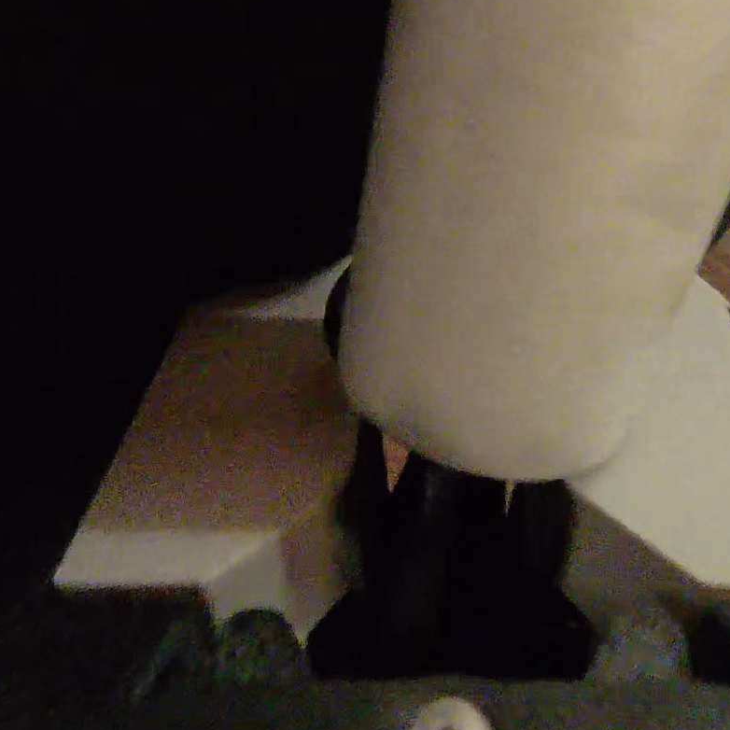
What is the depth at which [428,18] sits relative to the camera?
4.8cm

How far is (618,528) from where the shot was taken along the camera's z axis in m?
0.069

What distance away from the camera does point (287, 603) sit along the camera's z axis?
0.075 meters

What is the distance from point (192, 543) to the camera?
72mm

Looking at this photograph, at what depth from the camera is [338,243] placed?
0.102 meters

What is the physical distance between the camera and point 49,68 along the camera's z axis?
7.7 centimetres

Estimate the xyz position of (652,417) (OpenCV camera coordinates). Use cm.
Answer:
(3.1, 0.5, 7.7)

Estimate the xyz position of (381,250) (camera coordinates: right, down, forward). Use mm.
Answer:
(2, -10, 60)

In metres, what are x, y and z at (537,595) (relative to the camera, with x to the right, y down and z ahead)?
(0.021, 0.025, 0.090)

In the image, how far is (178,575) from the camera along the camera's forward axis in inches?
2.76

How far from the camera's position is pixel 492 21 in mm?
45

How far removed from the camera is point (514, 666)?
0.093 m
